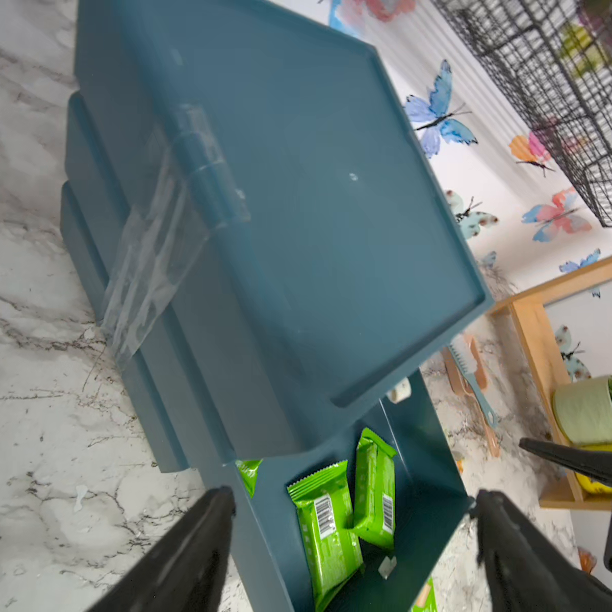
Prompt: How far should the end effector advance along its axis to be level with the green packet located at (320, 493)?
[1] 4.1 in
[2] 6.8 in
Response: 1

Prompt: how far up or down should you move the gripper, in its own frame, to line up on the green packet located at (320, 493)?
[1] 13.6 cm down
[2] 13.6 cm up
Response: 1

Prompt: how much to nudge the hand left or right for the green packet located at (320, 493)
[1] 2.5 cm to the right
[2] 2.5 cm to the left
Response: 2

